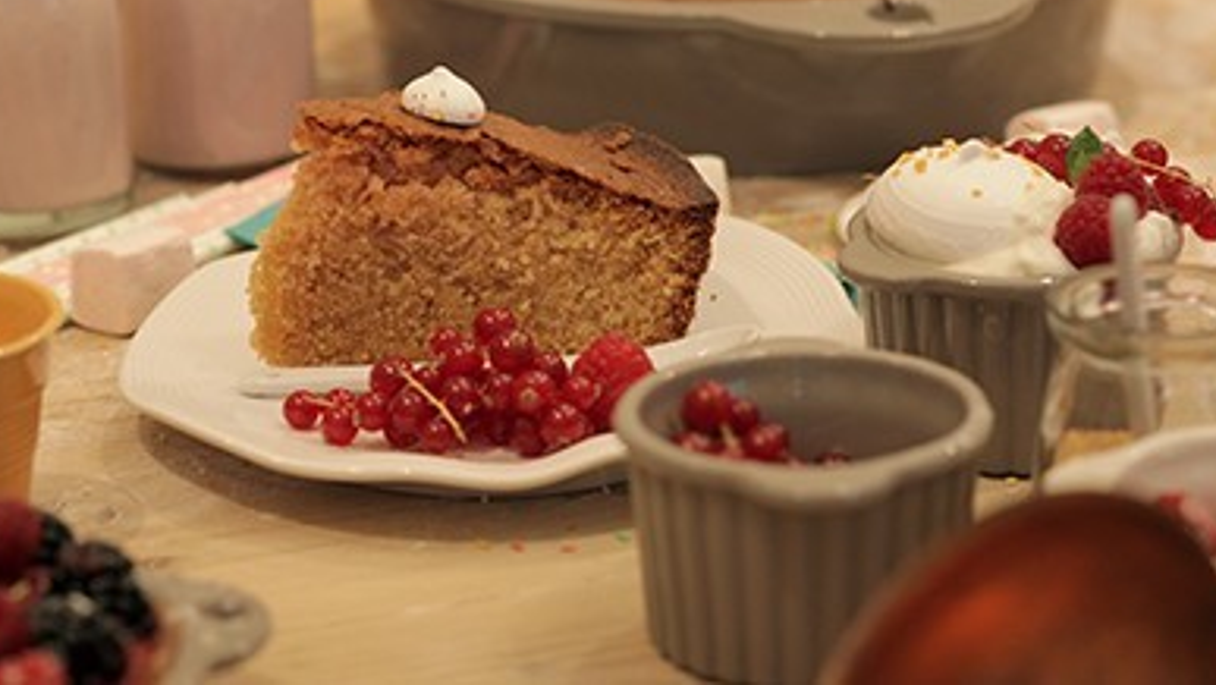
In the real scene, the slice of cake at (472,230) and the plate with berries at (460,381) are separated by 7 cm, point to point.
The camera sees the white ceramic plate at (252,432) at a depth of 112 cm.
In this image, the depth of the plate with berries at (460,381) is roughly 110 cm.
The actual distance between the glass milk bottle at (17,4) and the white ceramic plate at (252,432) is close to 20 cm.
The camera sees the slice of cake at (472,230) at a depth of 116 cm.
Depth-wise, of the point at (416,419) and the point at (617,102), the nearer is the point at (416,419).
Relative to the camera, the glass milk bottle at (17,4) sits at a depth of 126 cm.
